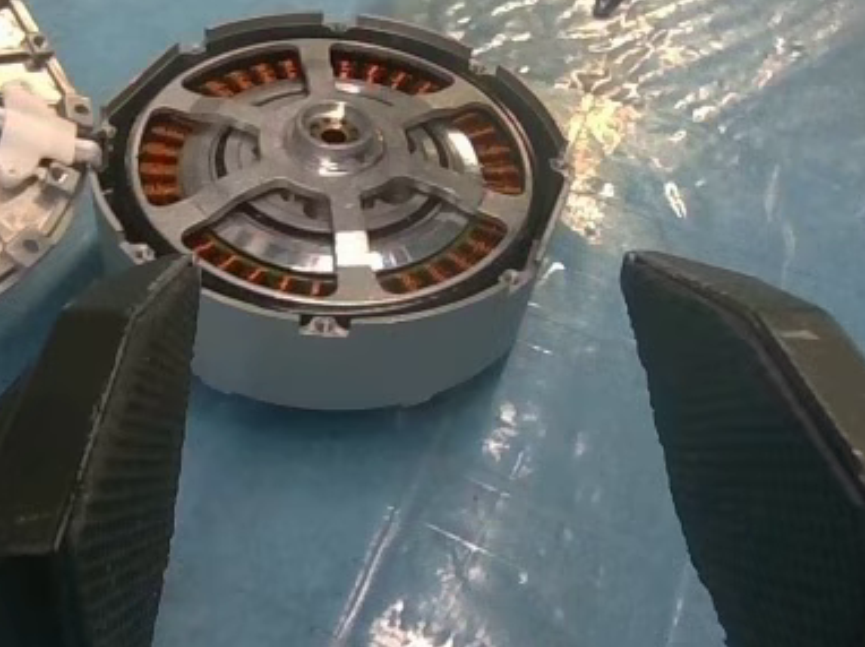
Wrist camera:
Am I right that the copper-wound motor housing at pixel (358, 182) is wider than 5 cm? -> Yes
